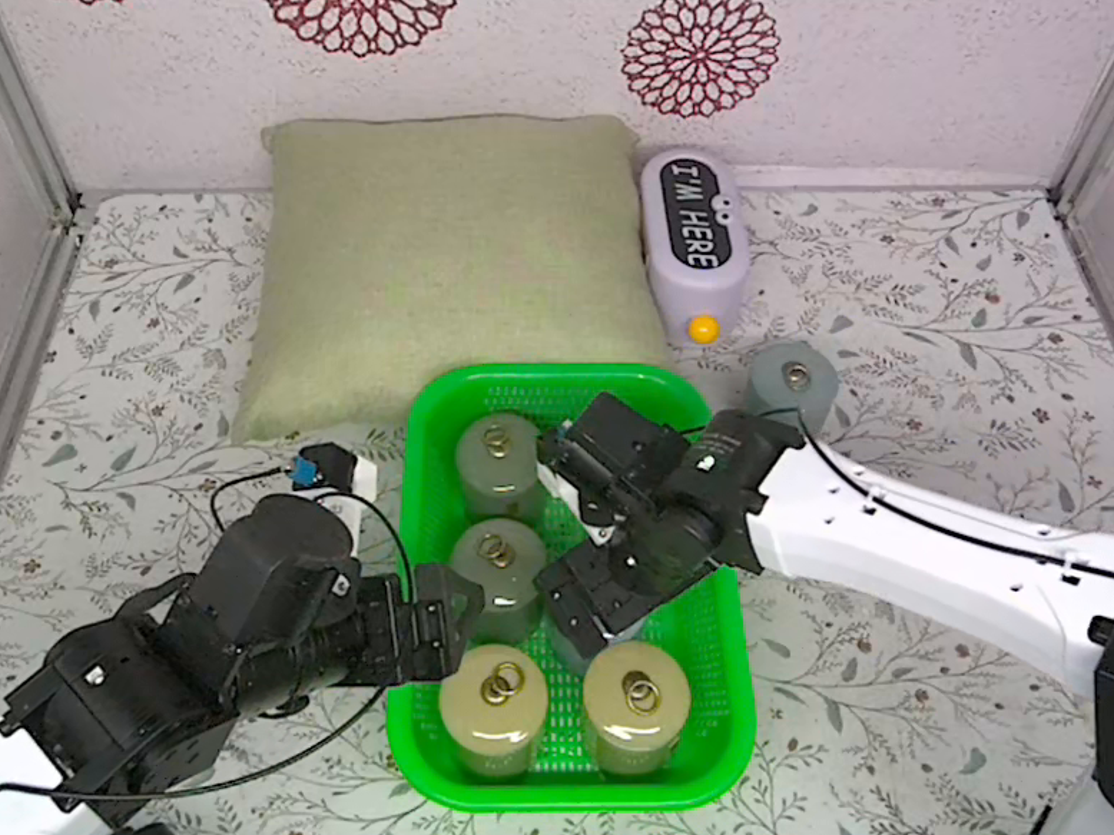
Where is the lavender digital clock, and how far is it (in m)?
(695, 211), 1.081 m
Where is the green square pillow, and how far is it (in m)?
(500, 242), 1.019 m
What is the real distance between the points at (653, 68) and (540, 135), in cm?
14.5
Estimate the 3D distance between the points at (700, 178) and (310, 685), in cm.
69.2
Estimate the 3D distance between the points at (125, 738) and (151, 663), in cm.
4.1
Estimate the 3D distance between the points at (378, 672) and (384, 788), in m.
0.25
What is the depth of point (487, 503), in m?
0.92
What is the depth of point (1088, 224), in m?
1.28
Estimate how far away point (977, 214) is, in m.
1.23
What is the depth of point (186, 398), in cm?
106.5
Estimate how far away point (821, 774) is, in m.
0.84
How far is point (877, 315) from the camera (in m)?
1.14
